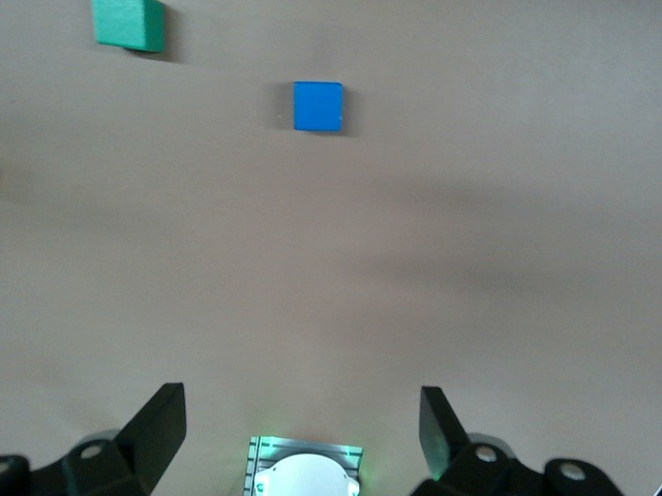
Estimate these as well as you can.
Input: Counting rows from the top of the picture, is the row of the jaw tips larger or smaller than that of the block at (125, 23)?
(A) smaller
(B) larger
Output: (B) larger
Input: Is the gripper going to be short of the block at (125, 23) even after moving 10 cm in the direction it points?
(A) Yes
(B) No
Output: (A) Yes
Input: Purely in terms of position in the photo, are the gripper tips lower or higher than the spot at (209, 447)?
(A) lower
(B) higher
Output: (B) higher
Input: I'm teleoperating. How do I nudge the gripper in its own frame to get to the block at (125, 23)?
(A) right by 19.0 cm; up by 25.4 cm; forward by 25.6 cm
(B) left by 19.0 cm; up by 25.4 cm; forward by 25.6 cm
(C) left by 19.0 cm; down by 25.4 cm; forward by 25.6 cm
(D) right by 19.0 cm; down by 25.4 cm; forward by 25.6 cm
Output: (B) left by 19.0 cm; up by 25.4 cm; forward by 25.6 cm
